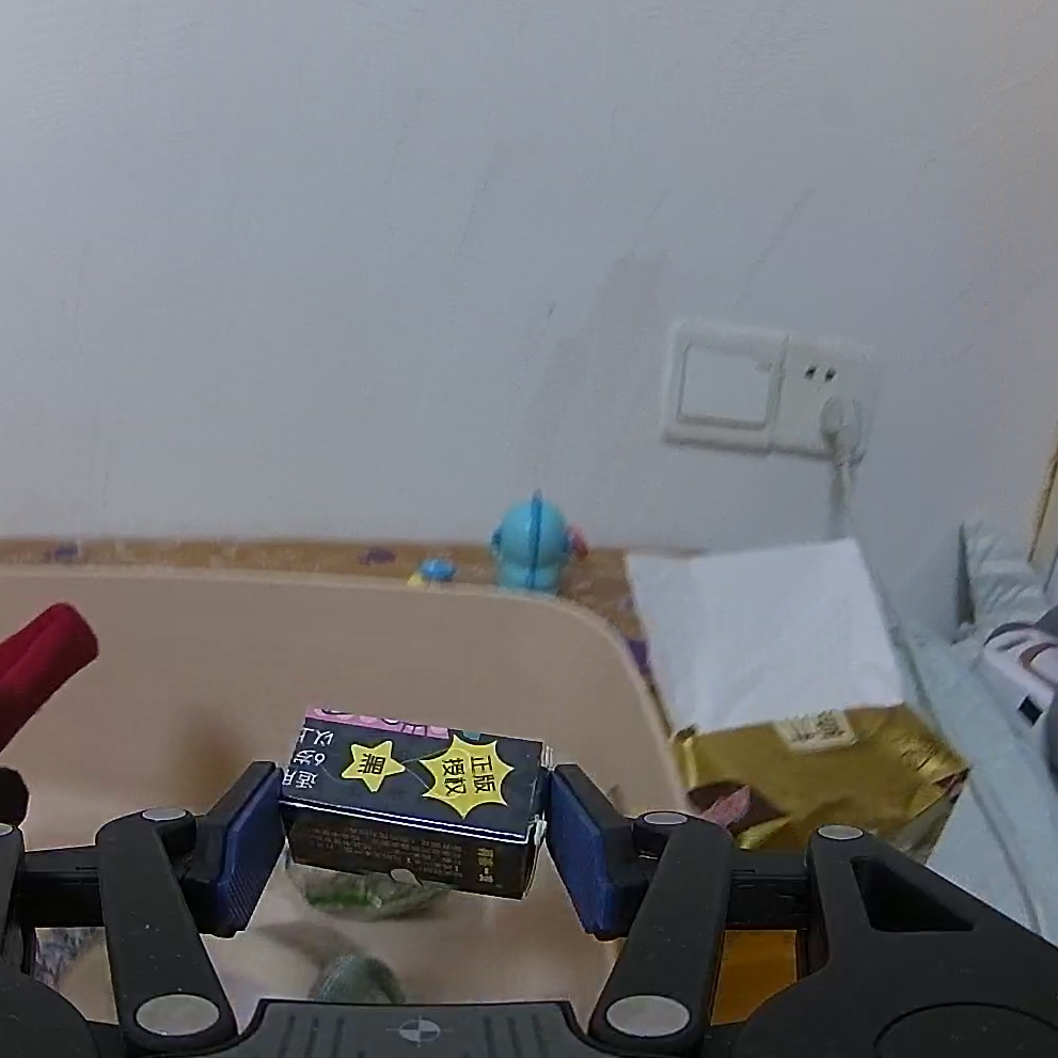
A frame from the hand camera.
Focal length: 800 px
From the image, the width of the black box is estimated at 2.5 cm.
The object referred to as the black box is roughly 4.3 cm long.
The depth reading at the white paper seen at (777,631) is 30.8 cm.
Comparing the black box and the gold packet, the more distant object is the gold packet.
